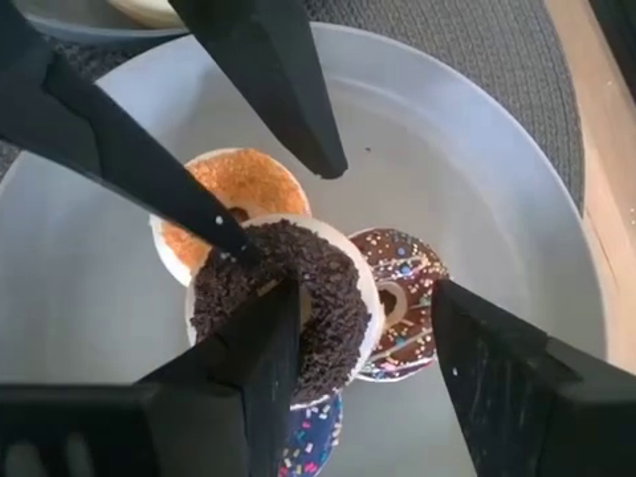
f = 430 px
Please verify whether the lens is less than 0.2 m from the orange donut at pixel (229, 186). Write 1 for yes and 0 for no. 1
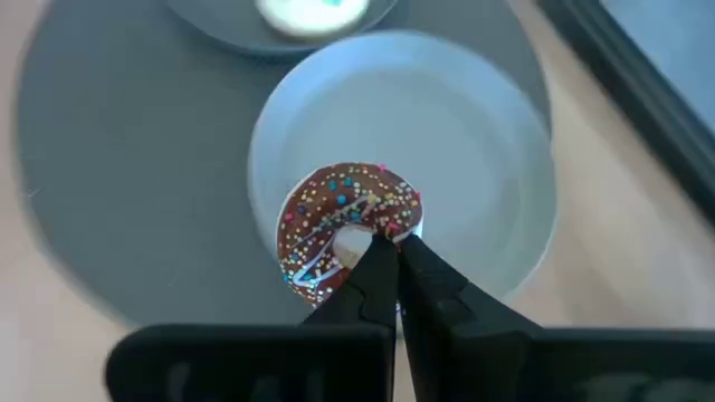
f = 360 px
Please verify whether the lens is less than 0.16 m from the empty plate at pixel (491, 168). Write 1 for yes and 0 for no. 0
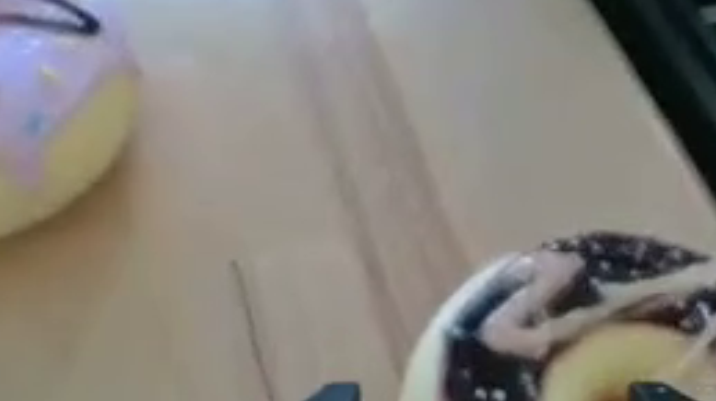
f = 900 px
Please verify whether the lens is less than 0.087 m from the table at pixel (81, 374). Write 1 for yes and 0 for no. 0
